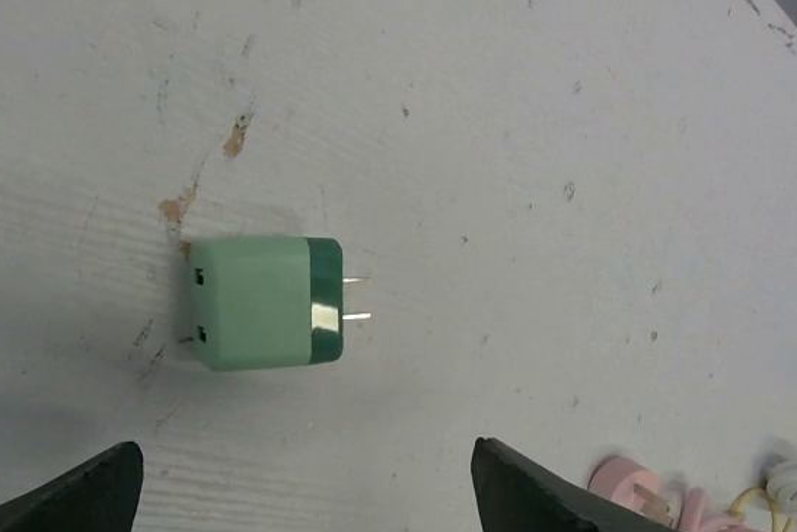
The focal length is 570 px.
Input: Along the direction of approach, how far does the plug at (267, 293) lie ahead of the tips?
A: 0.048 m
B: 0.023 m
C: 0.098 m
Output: A
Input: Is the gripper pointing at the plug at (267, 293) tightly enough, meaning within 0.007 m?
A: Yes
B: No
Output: B
